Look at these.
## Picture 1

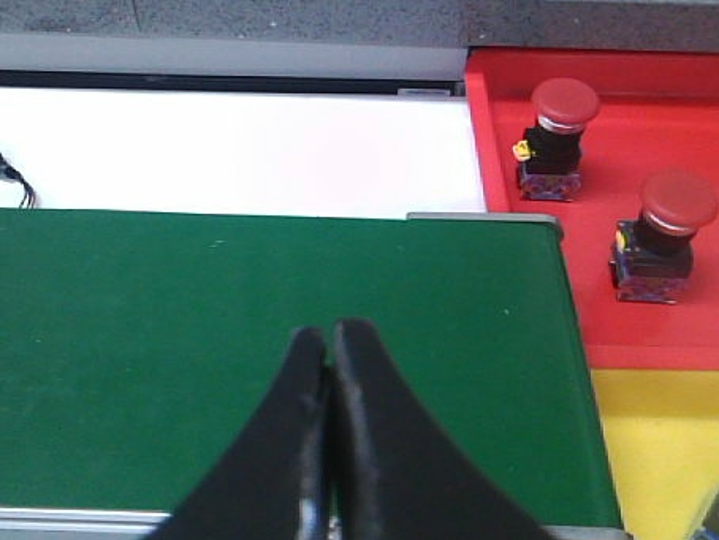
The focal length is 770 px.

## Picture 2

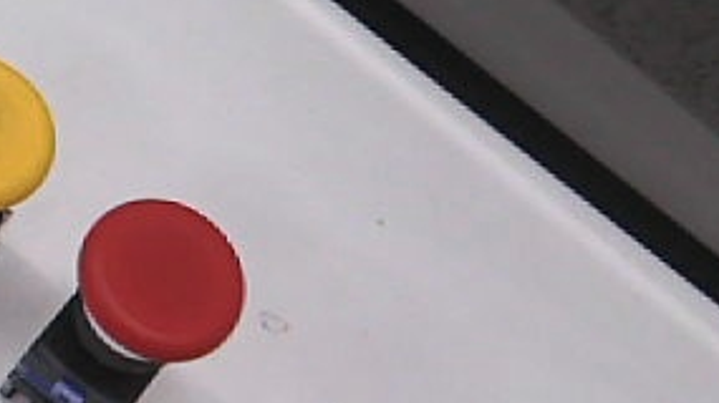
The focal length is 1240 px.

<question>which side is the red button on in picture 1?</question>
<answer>right</answer>
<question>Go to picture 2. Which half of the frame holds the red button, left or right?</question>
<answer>left</answer>
